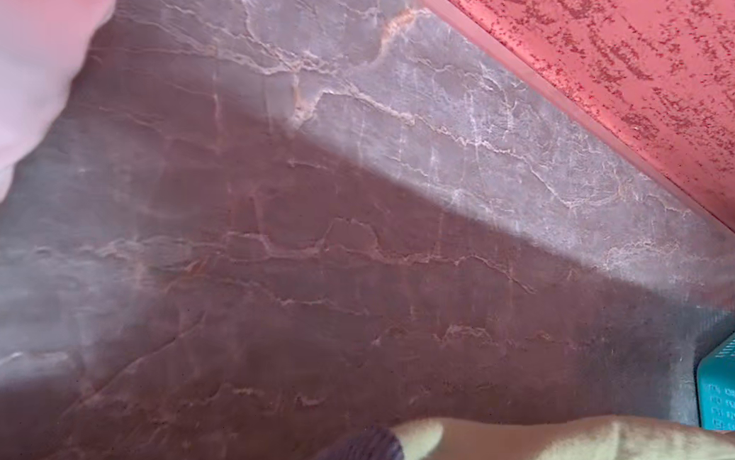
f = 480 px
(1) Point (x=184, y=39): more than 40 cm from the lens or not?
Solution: no
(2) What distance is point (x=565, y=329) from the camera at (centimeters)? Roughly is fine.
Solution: 34 cm
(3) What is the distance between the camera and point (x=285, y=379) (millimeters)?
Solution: 209 mm
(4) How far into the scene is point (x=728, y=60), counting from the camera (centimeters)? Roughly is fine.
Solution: 31 cm
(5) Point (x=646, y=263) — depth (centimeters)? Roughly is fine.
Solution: 42 cm
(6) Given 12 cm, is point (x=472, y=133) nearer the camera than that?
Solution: no
